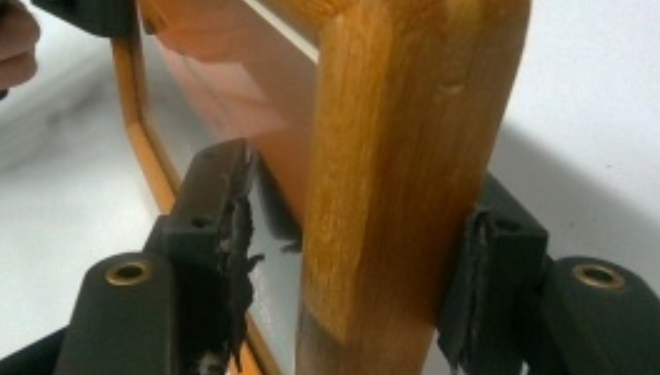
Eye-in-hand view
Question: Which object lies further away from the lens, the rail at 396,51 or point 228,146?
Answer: Point 228,146.

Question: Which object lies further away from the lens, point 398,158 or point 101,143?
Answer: Point 101,143.

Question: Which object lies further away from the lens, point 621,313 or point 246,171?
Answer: Point 246,171.

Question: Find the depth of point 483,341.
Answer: 79 mm.

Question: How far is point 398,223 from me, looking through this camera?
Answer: 71 mm.

